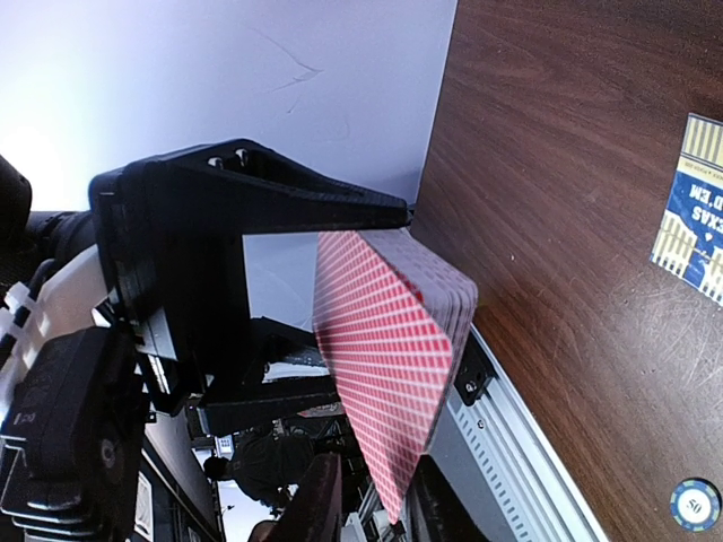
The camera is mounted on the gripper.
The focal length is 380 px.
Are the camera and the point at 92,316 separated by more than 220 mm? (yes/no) No.
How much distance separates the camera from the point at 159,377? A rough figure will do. Approximately 134 mm.
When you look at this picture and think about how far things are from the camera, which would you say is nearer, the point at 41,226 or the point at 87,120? The point at 41,226.
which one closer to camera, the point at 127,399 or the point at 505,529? The point at 127,399.
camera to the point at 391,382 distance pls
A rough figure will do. Approximately 97 mm.
